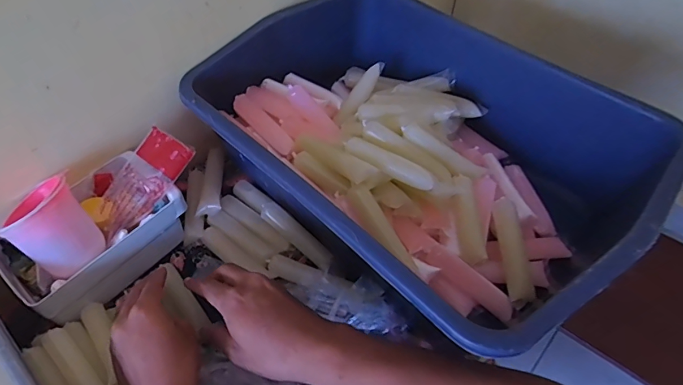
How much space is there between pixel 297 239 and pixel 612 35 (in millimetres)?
718

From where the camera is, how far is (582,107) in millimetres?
561

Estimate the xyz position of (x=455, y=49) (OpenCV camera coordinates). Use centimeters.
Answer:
(14.7, -19.0, 62.8)

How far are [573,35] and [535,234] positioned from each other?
0.570m

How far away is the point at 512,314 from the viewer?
50.0 cm

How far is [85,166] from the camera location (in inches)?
19.68

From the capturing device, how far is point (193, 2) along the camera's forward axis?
20.37 inches

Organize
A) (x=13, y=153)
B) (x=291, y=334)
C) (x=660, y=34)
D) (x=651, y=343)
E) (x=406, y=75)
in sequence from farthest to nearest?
(x=651, y=343)
(x=660, y=34)
(x=406, y=75)
(x=13, y=153)
(x=291, y=334)

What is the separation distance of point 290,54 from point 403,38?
0.542 ft

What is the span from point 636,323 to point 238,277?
0.926 m

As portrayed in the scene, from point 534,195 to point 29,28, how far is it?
0.594 m

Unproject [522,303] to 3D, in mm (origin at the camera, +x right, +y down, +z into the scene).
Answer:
(187, 118, 499)

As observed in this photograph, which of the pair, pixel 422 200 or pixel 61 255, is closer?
pixel 61 255

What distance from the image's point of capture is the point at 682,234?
1026 mm

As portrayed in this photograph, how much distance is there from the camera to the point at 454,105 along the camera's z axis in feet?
1.981

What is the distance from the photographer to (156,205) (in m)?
0.504

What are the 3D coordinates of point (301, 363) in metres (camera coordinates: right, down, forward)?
(-0.035, 0.144, 0.372)

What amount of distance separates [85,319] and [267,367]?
0.749 feet

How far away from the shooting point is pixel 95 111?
0.482m

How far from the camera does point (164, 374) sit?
1.170ft

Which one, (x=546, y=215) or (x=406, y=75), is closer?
(x=546, y=215)

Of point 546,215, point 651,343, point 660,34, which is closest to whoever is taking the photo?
point 546,215
